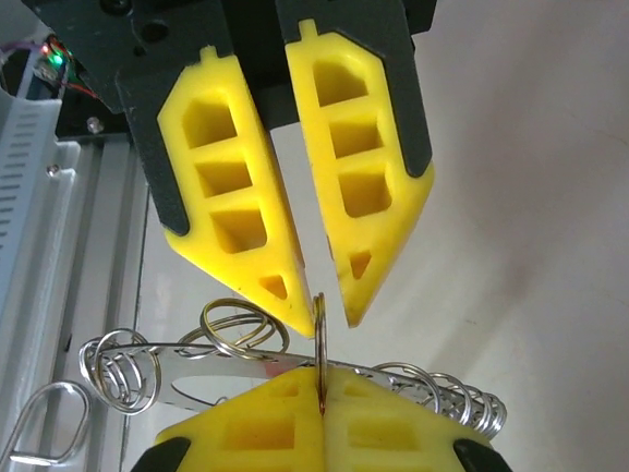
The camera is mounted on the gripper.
Q: Which has the lower depth value, the spot at pixel (623, 164) or the spot at pixel (59, 460)?
A: the spot at pixel (59, 460)
Q: Estimate depth: the spot at pixel (138, 250). Roughly is fine.
A: approx. 318 mm
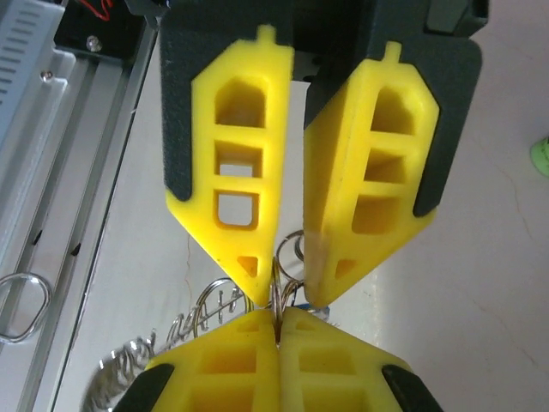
Q: Which has the lower depth value, the spot at pixel (417, 119) or the spot at pixel (527, 66)?
A: the spot at pixel (417, 119)
Q: Estimate depth: the spot at pixel (320, 194). Roughly is fine.
A: approx. 91 mm
